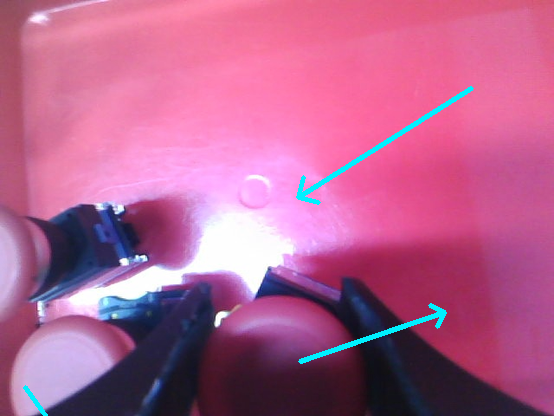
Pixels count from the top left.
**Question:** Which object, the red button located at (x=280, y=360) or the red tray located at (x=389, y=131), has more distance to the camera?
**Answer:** The red tray

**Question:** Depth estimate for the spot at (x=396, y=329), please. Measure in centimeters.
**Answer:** 8.6 centimeters

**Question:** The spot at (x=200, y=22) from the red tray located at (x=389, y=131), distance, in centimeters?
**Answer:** 10.4 centimeters

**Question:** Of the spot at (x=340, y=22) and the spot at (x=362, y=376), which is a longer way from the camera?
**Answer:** The spot at (x=340, y=22)

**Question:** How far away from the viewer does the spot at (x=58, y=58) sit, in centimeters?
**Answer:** 21.6 centimeters

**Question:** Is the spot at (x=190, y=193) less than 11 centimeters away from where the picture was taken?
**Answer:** No

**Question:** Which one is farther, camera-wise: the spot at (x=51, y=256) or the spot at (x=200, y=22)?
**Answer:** The spot at (x=200, y=22)

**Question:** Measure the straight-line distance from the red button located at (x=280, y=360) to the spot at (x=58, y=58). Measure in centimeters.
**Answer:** 19.8 centimeters

